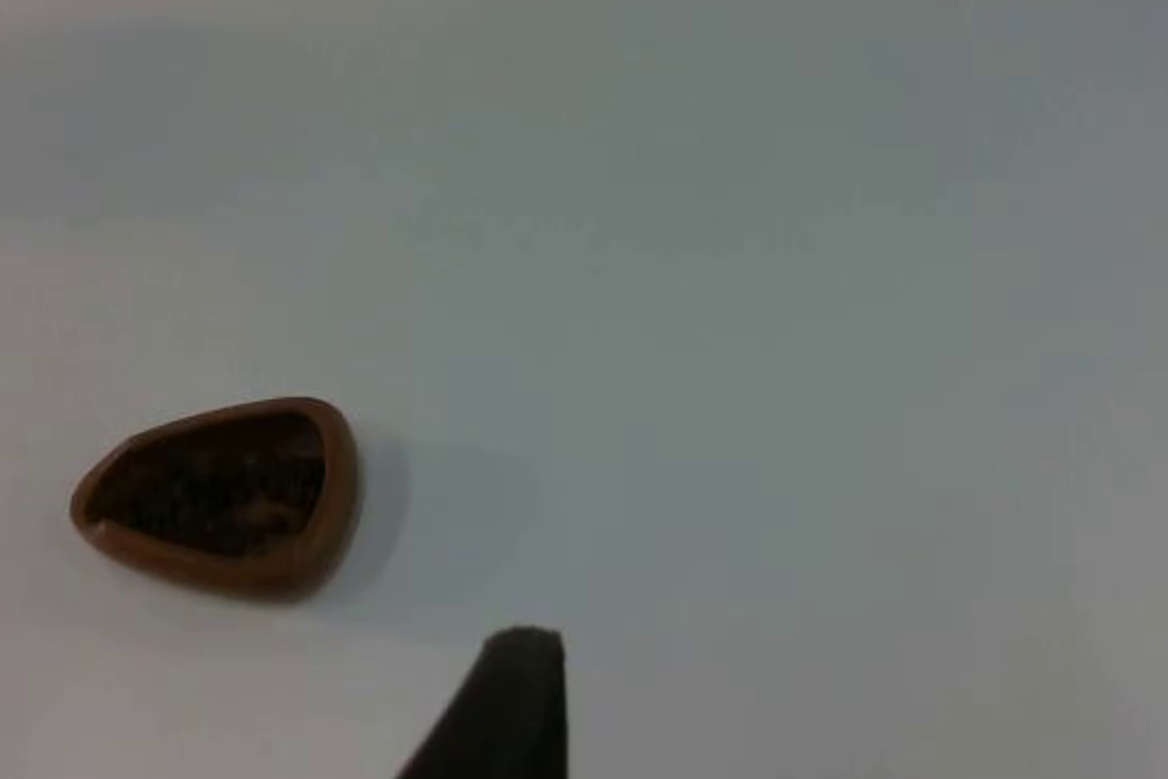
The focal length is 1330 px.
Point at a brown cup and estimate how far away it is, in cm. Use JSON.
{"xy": [295, 428], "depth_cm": 46.6}
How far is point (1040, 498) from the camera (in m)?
0.456
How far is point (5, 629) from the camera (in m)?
0.440
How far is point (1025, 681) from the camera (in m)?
0.413
